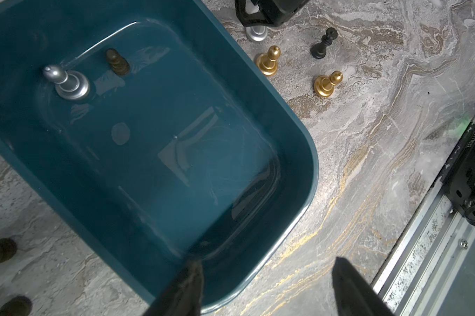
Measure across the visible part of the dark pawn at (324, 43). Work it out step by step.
Actual span ≈ 3.9 cm
Edges: (314, 56), (336, 30)
Span in pixels = √((336 − 314)² + (56 − 30)²) = 34 px
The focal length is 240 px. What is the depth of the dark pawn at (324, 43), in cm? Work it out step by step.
Depth = focal length × actual span ÷ span in pixels = 240 × 3.9 ÷ 34 = 27.5 cm
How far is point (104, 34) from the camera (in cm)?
21.7
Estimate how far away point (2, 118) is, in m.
0.156
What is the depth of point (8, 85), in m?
0.173
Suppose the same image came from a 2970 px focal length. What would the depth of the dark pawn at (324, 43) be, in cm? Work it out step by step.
Depth = focal length × actual span ÷ span in pixels = 2970 × 3.9 ÷ 34 = 340.7 cm
